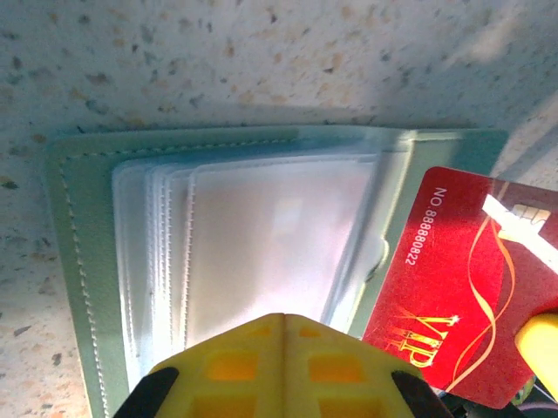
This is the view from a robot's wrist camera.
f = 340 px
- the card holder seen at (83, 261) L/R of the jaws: left
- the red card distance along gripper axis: 0.6 inches
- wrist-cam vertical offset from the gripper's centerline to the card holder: up 1.1 inches
